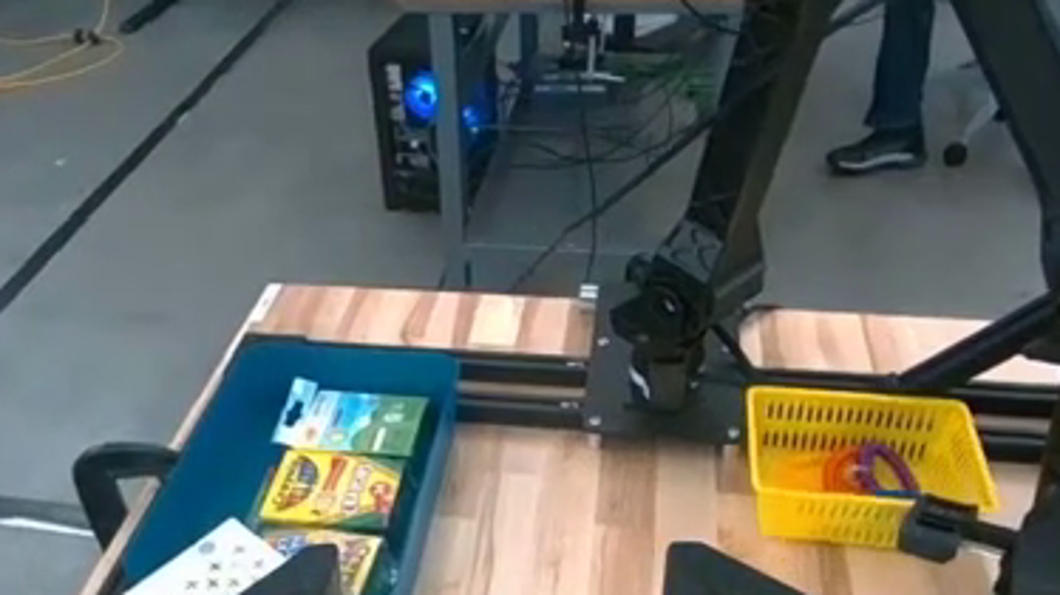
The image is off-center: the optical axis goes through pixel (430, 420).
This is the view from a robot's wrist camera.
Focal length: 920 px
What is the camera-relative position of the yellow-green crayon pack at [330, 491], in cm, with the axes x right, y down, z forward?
[-7.3, 5.4, 68.9]
